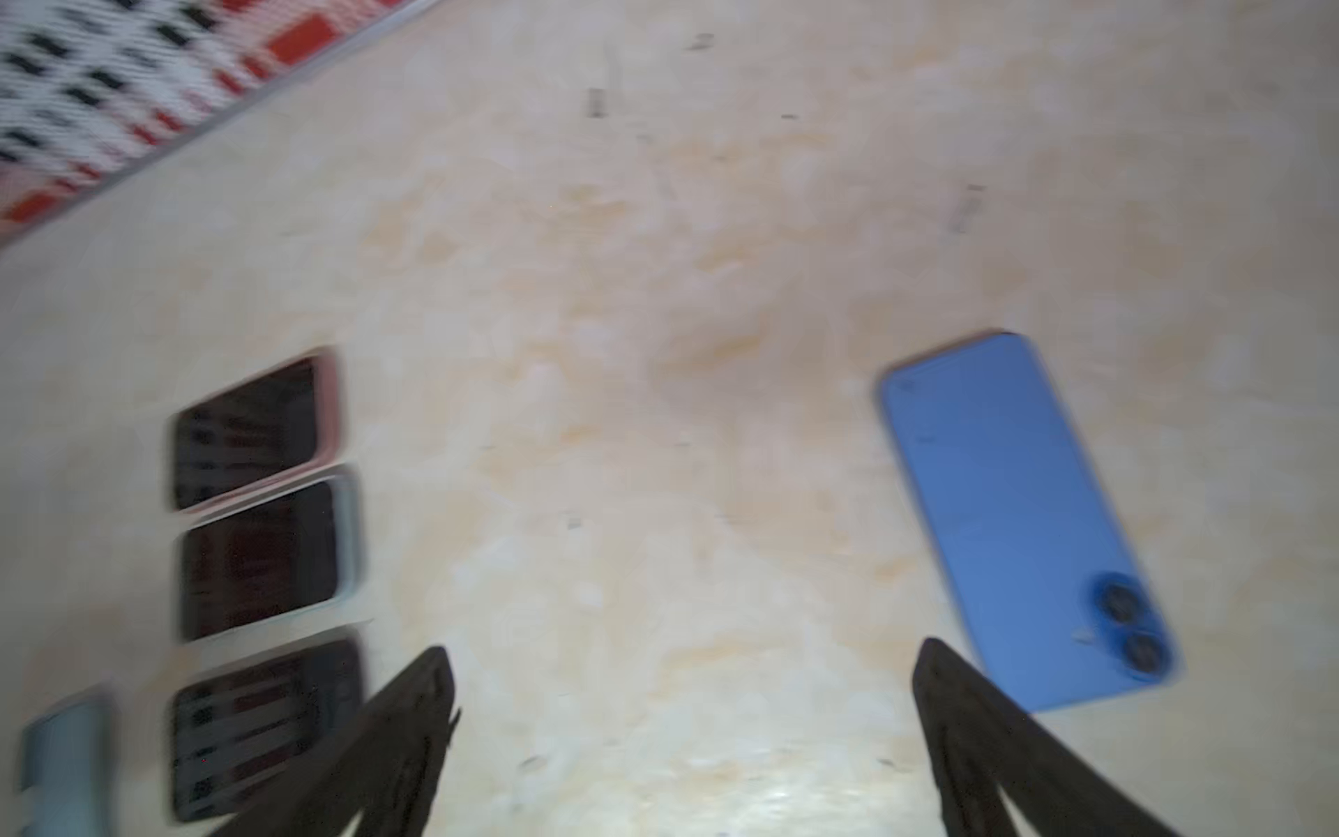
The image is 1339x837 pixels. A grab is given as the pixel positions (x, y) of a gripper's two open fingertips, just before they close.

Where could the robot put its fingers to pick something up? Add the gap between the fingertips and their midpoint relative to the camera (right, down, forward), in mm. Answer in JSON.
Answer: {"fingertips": [[908, 542], [1119, 481]], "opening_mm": 90, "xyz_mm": [150, 44, 211]}

